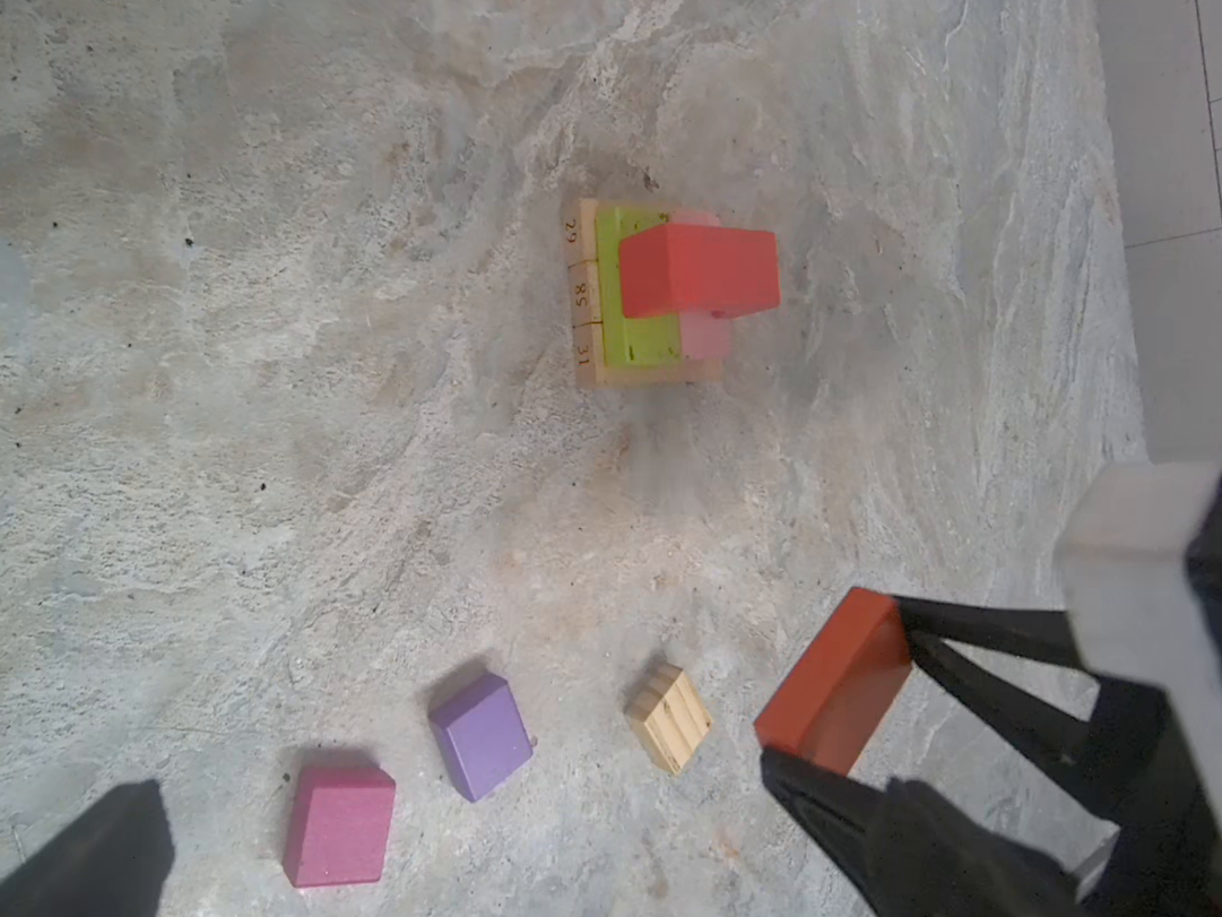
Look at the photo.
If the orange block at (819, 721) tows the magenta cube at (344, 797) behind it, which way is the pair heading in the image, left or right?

right

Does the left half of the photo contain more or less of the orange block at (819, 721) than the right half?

less

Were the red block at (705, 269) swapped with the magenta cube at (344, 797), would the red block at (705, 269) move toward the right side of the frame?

no

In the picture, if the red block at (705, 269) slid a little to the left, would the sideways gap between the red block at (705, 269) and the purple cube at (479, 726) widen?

no

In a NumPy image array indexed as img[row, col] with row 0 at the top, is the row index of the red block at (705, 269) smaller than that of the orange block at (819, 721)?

yes

